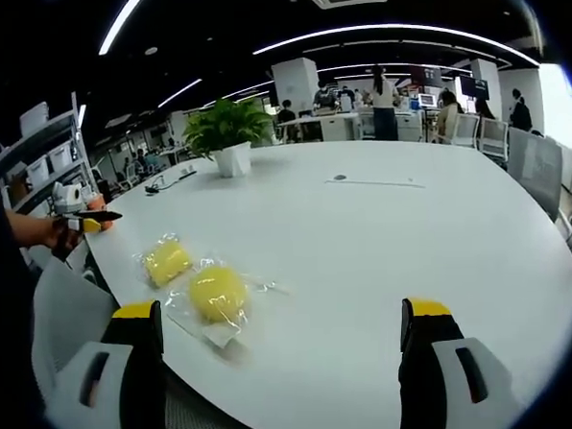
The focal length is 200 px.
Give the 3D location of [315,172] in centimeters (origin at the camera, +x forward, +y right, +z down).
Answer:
(66.4, 9.8, -14.2)

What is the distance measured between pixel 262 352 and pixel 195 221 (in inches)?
16.67

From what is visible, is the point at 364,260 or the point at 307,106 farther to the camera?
the point at 307,106

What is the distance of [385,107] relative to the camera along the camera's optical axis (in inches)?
85.13

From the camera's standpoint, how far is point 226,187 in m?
0.71

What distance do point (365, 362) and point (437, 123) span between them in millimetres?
2699

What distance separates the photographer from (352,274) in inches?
10.62

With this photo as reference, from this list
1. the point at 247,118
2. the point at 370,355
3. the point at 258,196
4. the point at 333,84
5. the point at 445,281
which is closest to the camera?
the point at 370,355

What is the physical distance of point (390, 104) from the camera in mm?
2130

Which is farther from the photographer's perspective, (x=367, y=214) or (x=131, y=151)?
(x=131, y=151)

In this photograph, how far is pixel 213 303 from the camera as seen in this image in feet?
0.73

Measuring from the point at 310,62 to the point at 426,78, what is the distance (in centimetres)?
381.3

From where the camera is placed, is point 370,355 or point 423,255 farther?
point 423,255

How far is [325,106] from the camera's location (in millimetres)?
3800

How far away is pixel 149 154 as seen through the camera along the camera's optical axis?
15.889ft

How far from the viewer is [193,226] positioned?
49.8 cm

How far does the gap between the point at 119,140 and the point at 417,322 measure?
271.84 inches

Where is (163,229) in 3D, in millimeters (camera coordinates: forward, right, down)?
(516, -359, 45)

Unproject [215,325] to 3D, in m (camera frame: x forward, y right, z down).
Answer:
(0.225, -0.092, 0.147)

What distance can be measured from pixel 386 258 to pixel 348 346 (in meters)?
0.15

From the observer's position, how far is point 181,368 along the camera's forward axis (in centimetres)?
17.1

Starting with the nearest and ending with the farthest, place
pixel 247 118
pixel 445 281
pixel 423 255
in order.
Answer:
pixel 445 281, pixel 423 255, pixel 247 118

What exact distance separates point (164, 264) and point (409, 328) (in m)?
0.37
